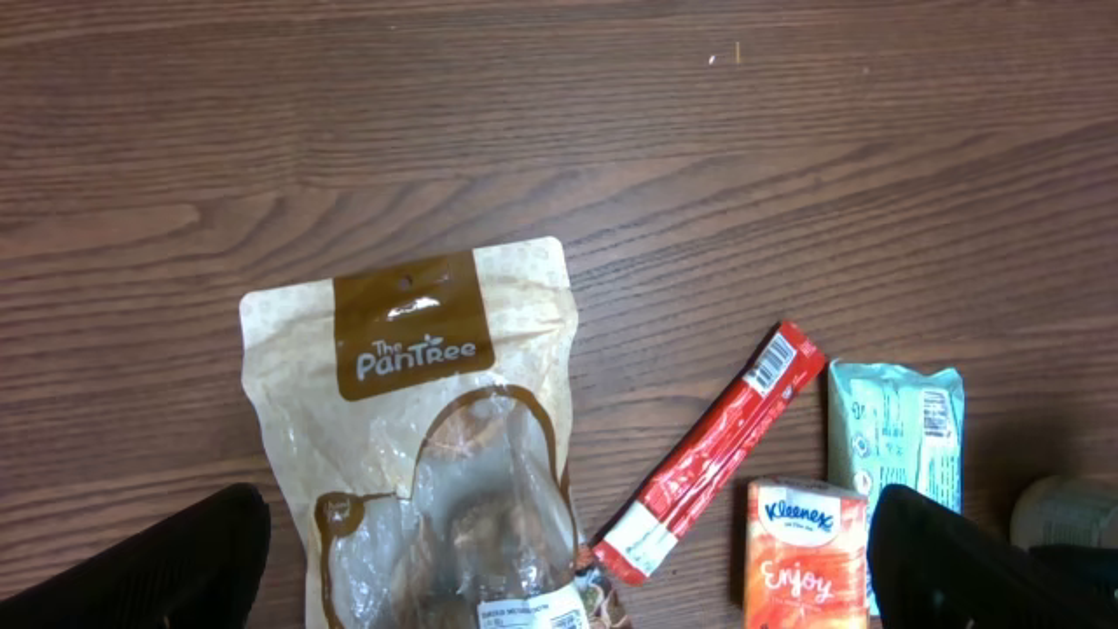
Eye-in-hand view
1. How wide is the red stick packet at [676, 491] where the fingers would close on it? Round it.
0.03 m
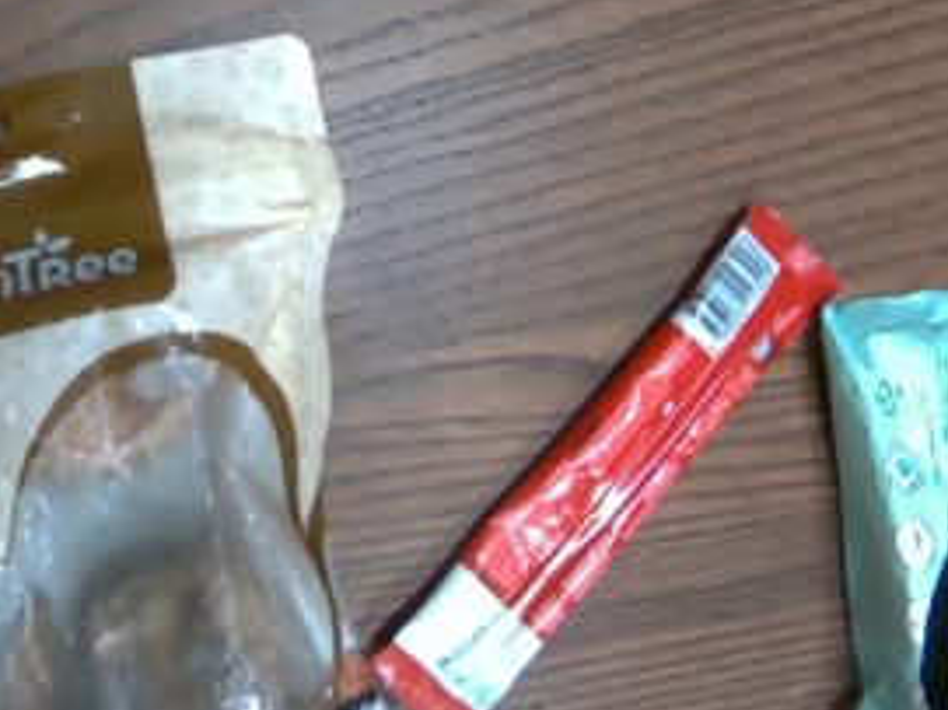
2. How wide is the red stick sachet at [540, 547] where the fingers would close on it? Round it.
0.03 m
